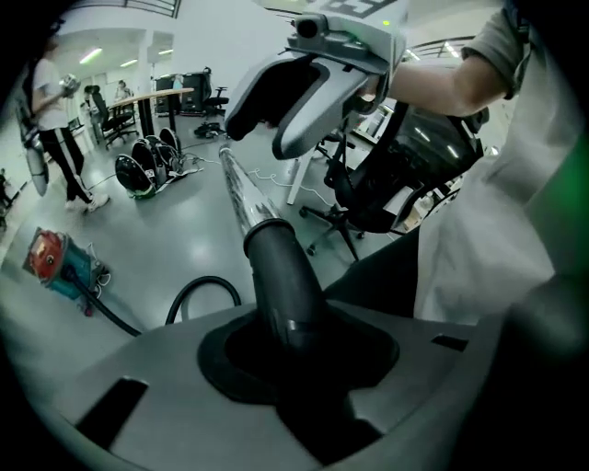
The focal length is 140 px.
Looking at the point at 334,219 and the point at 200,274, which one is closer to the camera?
the point at 200,274

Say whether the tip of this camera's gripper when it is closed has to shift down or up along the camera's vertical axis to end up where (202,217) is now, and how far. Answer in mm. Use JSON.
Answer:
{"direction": "up", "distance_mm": 165}

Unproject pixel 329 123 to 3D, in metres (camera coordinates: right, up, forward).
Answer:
(0.026, 0.080, 0.085)

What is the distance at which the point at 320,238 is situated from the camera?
1.030 meters

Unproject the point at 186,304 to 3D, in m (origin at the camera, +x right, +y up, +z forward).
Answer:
(-0.576, -0.383, 0.583)

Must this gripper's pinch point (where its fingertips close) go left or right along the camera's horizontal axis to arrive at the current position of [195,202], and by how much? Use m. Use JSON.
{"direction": "left", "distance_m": 0.805}

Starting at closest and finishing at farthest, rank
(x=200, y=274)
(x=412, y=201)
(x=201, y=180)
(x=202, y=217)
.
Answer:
1. (x=412, y=201)
2. (x=200, y=274)
3. (x=202, y=217)
4. (x=201, y=180)

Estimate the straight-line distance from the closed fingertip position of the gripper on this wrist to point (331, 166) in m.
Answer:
0.832

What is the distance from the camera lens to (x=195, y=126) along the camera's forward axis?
191.9cm

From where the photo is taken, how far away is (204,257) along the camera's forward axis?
76.8 centimetres

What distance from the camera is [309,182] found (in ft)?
5.435

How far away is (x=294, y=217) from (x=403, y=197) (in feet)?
2.730

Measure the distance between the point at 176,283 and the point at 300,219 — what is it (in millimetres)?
1017

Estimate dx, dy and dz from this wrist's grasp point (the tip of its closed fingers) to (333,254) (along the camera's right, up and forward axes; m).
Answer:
(0.307, -0.122, 0.976)

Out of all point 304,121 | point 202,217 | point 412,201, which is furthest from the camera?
point 202,217

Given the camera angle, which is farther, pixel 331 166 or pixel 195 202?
pixel 195 202

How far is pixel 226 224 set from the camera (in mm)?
951

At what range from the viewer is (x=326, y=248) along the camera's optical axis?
109.5 cm

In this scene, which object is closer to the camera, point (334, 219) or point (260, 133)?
point (334, 219)

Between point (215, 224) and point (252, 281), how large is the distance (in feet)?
1.645

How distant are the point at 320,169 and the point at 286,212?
1248mm

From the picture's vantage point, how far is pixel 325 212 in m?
1.135

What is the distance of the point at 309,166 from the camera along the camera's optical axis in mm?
1957

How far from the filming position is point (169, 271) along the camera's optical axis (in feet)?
2.096

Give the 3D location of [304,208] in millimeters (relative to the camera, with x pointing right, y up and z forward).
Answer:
(85, 211, 1196)

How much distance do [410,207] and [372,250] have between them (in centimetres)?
73.4

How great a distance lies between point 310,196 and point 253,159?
895 mm
